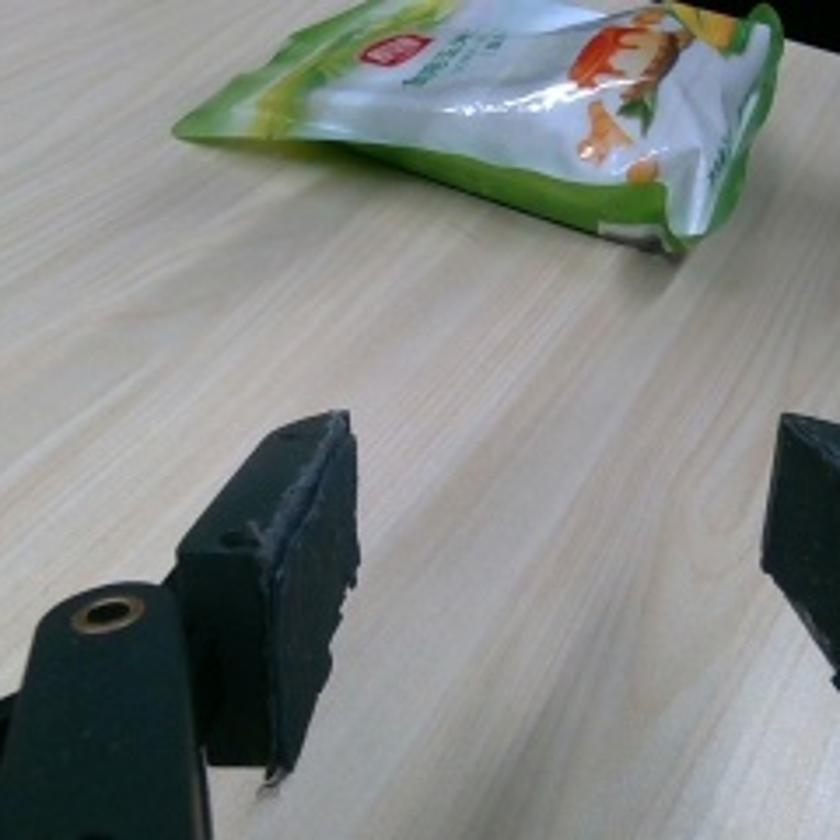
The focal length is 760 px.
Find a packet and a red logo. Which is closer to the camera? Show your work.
Packet: at (565, 110), depth ≈ 24.4 cm
Red logo: at (386, 54), depth ≈ 29.0 cm
Compare the depths: 24.4 < 29.0
Closer to the camera: packet
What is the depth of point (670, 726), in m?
0.158
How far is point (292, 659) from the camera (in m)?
0.074
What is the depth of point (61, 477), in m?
0.189
